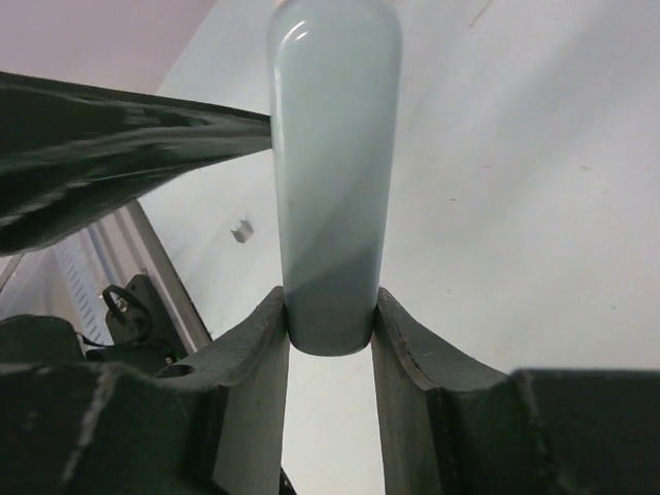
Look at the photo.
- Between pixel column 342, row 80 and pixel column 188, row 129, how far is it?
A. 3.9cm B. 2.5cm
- A
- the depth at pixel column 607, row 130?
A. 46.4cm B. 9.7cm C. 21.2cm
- C
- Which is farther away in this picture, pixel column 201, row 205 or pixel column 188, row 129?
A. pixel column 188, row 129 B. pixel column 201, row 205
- B
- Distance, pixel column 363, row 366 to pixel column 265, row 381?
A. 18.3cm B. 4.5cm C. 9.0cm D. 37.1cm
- A
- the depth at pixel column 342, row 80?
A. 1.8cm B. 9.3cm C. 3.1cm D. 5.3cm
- B
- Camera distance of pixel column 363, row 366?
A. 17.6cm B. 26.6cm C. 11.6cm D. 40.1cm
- B
